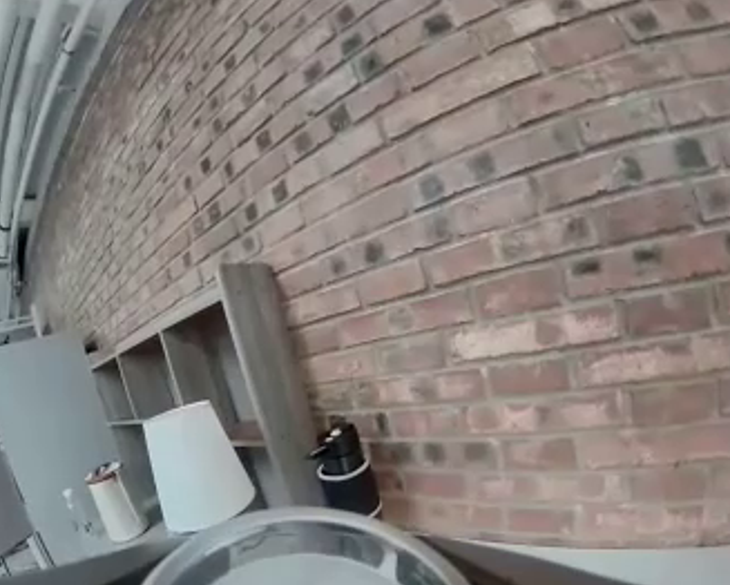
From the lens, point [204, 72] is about 0.74 meters away.
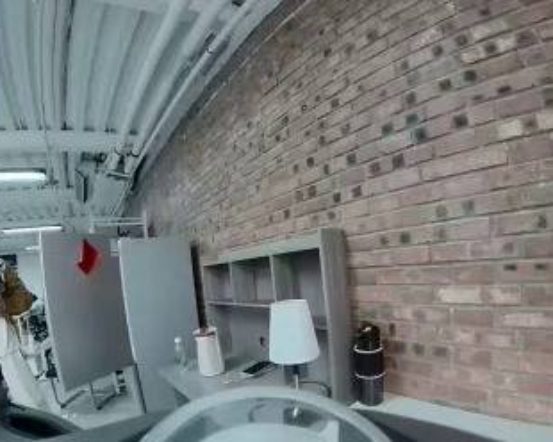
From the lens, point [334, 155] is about 1.01 meters away.
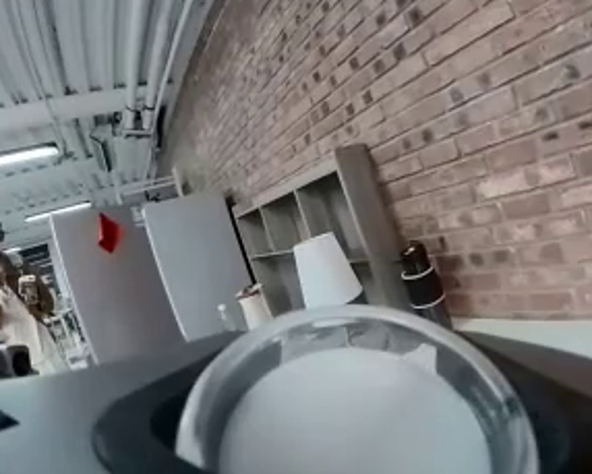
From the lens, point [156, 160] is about 4.03 meters away.
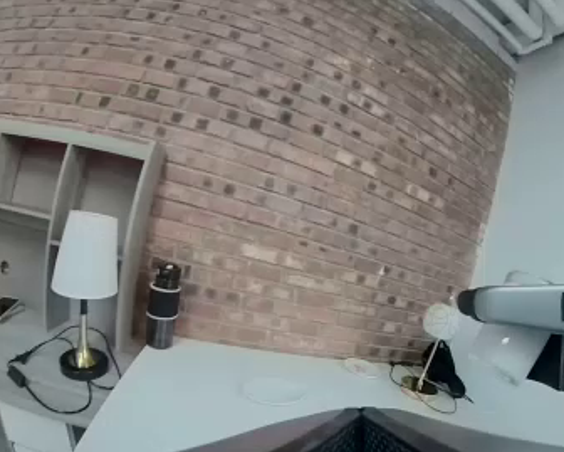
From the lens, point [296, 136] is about 0.91 meters away.
